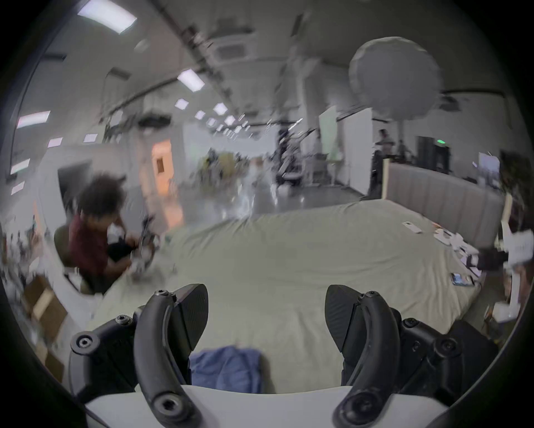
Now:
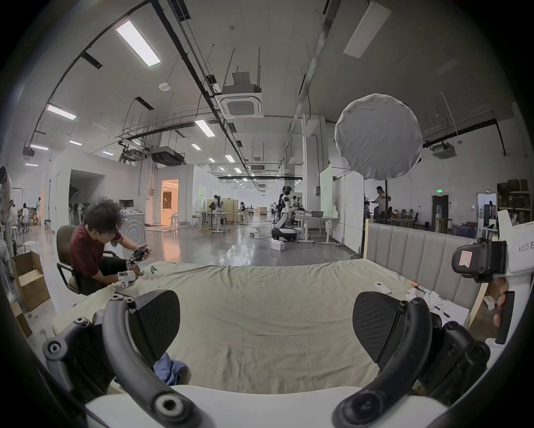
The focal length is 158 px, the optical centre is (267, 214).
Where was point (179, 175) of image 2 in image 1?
[169, 137]
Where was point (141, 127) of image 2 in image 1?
[121, 98]
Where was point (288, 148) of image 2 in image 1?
[282, 92]
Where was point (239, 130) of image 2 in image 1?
[228, 78]
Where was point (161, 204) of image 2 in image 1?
[154, 172]
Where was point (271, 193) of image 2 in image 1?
[266, 140]
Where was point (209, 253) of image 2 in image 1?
[212, 209]
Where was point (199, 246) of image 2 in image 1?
[202, 205]
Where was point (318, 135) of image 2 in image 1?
[316, 77]
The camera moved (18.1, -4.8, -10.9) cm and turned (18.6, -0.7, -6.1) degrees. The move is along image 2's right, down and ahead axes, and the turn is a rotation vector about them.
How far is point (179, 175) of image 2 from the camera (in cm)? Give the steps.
Same point in image 1: (169, 137)
Lens distortion: too large to triangulate
Depth ≈ 677.1 cm
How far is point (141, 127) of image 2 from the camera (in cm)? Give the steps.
Same point in image 1: (121, 98)
Lens distortion: too large to triangulate
Depth ≈ 531.6 cm
